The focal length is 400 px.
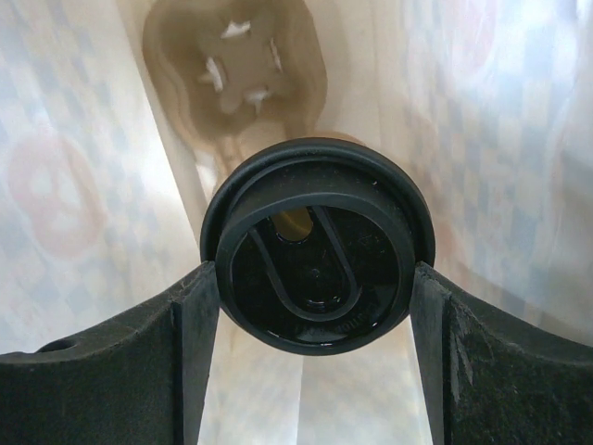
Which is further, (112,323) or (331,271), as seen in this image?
(331,271)

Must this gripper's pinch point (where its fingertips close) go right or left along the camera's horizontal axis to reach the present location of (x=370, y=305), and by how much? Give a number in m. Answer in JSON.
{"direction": "right", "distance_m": 0.020}

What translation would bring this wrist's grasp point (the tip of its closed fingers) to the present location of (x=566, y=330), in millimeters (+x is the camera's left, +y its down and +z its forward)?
(-172, 54, 104)

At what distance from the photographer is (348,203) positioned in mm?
129

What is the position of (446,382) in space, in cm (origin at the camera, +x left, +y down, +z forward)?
(-3.9, 4.2, 10.3)

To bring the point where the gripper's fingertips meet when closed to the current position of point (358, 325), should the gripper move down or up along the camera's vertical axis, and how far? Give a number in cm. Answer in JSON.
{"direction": "down", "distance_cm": 2.1}

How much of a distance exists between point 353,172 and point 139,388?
0.09 m

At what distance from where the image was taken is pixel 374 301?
0.480 feet

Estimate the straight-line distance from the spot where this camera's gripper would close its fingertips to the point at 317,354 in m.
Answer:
0.03

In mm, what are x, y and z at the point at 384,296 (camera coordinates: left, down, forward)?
(-32, 27, 145)

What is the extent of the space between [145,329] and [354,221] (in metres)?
0.08

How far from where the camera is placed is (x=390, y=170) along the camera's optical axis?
0.14 m

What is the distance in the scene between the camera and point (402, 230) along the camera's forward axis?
0.13 metres

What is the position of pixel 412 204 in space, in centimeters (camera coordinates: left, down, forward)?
(-4.1, -0.6, 14.1)

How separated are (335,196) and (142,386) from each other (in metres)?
0.08

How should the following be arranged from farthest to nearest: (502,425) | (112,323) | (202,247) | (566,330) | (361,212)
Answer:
(566,330) > (202,247) > (361,212) > (112,323) > (502,425)

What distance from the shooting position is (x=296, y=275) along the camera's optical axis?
0.484ft

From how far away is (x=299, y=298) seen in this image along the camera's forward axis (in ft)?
0.49

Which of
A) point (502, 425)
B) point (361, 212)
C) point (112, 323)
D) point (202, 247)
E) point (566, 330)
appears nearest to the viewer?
point (502, 425)

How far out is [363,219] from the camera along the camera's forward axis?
136 millimetres

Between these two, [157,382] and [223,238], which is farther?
[223,238]

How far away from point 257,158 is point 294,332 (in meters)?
0.07

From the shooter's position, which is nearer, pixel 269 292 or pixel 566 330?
pixel 269 292

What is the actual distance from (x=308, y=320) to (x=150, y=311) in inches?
2.70

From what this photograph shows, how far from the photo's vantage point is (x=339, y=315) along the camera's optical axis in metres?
0.15

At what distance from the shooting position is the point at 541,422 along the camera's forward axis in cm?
5.9
